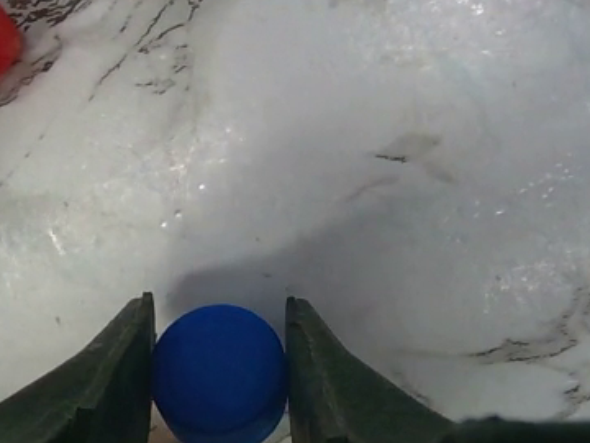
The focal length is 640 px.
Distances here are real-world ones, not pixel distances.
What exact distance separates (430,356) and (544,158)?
0.166 ft

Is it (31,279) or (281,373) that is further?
(31,279)

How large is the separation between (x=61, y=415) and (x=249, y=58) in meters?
0.091

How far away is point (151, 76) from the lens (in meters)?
0.149

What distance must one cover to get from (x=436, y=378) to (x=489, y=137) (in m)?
0.056

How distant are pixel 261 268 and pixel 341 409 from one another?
72 millimetres

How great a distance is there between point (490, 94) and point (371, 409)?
8.1 centimetres

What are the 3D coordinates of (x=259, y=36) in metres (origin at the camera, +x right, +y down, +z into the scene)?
(-0.008, -0.041, 0.144)

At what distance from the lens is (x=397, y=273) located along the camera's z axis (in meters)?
0.148

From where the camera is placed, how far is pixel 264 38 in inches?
5.67

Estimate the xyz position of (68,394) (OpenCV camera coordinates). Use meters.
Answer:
(-0.033, 0.025, 0.090)

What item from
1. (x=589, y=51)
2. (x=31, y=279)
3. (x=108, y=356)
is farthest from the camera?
(x=31, y=279)

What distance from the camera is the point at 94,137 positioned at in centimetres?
15.4

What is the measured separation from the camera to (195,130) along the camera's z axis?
150 millimetres

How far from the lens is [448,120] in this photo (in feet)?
0.463

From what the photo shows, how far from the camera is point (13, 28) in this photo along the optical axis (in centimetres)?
14.5

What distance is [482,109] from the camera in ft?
0.458

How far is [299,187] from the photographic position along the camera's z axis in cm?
14.8

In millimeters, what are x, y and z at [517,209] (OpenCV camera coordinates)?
(48, -3, 142)

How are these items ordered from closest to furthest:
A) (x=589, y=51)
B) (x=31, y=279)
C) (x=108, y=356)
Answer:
(x=108, y=356)
(x=589, y=51)
(x=31, y=279)

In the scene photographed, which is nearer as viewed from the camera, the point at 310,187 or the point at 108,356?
the point at 108,356

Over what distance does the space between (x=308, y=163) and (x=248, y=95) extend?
21 mm
